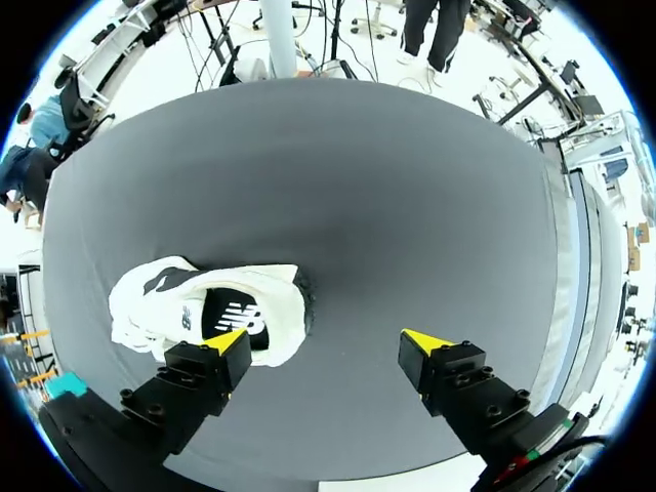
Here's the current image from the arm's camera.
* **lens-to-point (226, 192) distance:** 24.2 cm.
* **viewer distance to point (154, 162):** 23.9 cm.
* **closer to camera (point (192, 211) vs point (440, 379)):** Point (440, 379).
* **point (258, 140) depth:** 24.6 cm.
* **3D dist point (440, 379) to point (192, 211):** 29.7 cm.
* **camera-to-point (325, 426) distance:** 23.0 cm.
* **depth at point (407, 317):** 24.3 cm.
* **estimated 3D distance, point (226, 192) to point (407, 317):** 27.1 cm.
